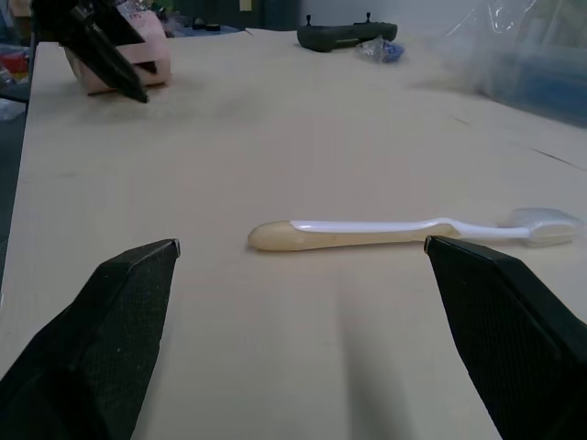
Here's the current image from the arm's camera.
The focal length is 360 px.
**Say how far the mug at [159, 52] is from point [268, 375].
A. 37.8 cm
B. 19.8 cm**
A.

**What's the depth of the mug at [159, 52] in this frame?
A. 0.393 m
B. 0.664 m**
A.

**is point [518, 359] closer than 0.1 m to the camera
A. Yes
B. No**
A.

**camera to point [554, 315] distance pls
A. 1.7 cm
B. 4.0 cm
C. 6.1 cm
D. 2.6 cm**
C.

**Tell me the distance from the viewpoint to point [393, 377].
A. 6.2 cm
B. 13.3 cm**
B.

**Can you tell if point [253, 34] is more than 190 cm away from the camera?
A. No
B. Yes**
A.

